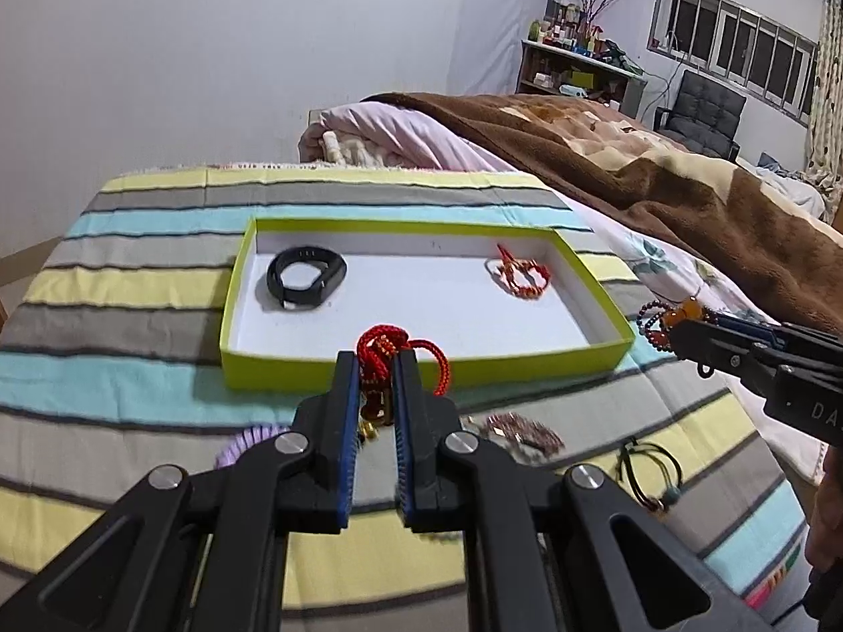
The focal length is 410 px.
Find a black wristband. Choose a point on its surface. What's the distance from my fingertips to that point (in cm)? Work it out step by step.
Where the fingertips would meet: pixel (373, 363), depth ≈ 13.1 cm
Black wristband: pixel (325, 283), depth ≈ 28.7 cm
Ahead = object depth − fingertip depth = 28.7 − 13.1 = 15.6 cm
Right of the fingertips ≈ -3.3 cm
Down from the fingertips ≈ -1.6 cm
Distance = √(ahead² + right² + down²) = √(15.6² + (-3.3)² + (-1.6)²) = 16.0 cm
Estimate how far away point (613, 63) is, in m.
1.840
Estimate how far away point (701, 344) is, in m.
0.140
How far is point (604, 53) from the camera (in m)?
1.916
